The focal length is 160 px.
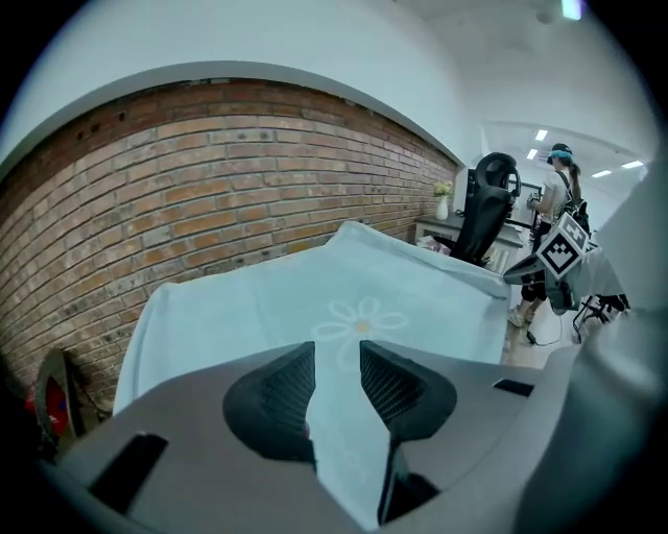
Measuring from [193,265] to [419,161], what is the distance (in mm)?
1617

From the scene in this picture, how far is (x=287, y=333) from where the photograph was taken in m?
0.25

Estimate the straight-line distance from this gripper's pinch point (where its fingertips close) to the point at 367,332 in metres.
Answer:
0.16

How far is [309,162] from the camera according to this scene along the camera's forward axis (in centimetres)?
60.3

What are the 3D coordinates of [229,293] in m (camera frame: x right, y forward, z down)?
(-0.265, 0.347, 0.069)

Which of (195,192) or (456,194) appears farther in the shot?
(456,194)

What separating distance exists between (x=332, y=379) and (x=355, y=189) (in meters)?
0.84

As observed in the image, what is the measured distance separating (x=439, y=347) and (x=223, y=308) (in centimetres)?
42.5

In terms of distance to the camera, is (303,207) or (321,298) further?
(303,207)

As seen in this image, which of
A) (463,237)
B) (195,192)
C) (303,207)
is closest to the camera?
(195,192)

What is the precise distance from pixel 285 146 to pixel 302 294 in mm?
581

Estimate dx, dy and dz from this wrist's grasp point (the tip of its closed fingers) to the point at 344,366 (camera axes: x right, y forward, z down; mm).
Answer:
(5, 90, 89)

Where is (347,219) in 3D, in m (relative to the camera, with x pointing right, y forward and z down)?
(0.063, 0.827, -0.251)

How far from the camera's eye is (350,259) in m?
0.50

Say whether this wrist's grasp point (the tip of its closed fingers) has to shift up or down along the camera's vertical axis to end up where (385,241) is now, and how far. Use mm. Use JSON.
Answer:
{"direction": "up", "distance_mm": 143}

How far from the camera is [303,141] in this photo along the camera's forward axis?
1.813ft

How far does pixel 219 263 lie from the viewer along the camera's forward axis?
521 mm

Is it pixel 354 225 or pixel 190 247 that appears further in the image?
pixel 354 225

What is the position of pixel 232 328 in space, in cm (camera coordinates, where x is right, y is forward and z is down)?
(-19.3, 25.4, 11.7)

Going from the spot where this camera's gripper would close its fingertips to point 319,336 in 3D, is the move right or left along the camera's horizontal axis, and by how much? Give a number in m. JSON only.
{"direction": "left", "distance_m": 0.034}

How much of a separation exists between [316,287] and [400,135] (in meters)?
1.19

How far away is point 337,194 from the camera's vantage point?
0.74m

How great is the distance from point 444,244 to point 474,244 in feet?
1.31

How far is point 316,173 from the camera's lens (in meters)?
0.64

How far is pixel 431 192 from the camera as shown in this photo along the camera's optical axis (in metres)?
1.36

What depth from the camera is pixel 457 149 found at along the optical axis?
1245 millimetres

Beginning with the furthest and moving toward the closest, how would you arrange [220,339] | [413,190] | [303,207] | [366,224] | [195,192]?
[413,190] → [366,224] → [303,207] → [195,192] → [220,339]
